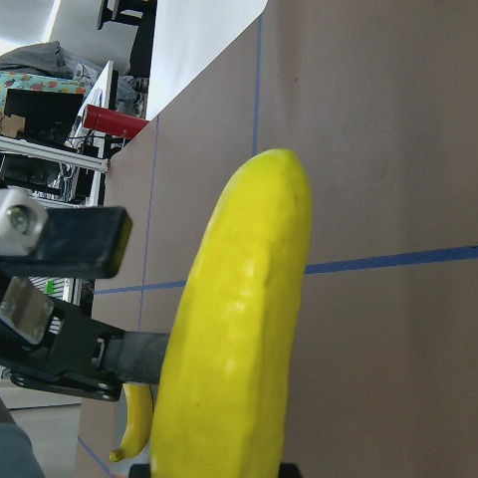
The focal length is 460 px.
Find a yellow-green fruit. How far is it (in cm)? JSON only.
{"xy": [223, 393], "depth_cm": 12.4}
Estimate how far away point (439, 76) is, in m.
0.402
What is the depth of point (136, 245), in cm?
107.0
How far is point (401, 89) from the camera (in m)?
0.437
